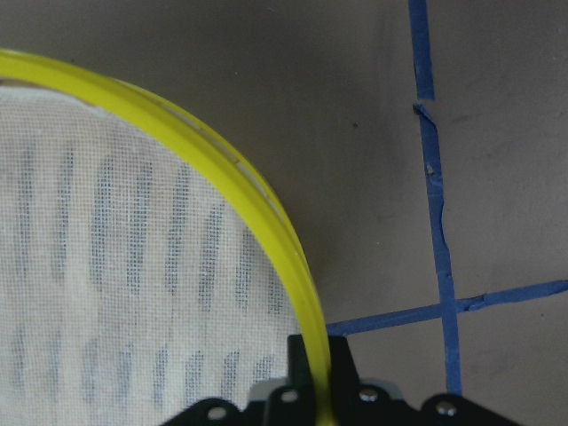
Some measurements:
Query: At what distance from the camera does point x=351, y=124 appear (centimetres)?
Result: 24.2cm.
Query: Figure out the depth difference between point x=312, y=135 and the closer point x=328, y=378
Give it in centimetres.
Result: Roughly 10.9cm farther from the camera.
Query: How far is point x=491, y=92 away from point x=328, y=378 (centimetres)?
Result: Looks like 19.7cm.
Query: From the camera, how far is point x=491, y=92 (centimetres)?
Result: The depth is 24.2cm.
Query: Tell me if point x=414, y=273 is farther away than point x=47, y=303.
Result: Yep
Query: How far from the camera would you say point x=130, y=329 is (centimetres)?
Result: Looks like 16.1cm.
Query: How far from point x=312, y=135 is point x=414, y=273 (centimetres)?
Result: They're about 10.9cm apart.
Query: How far is point x=130, y=329 located from point x=47, y=303 (centimetres)?
Result: My estimate is 3.2cm.
